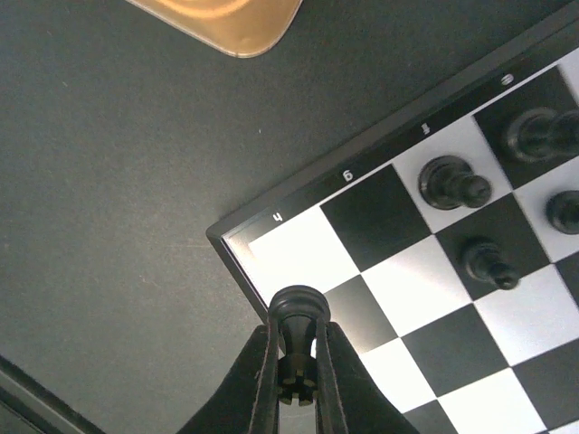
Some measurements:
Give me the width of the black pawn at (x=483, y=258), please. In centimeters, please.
Approximately 1.3 cm
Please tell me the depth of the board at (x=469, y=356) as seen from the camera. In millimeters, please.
Approximately 140 mm
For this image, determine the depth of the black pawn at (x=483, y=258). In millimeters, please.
Approximately 124 mm
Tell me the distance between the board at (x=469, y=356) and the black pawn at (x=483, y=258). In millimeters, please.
Approximately 45 mm
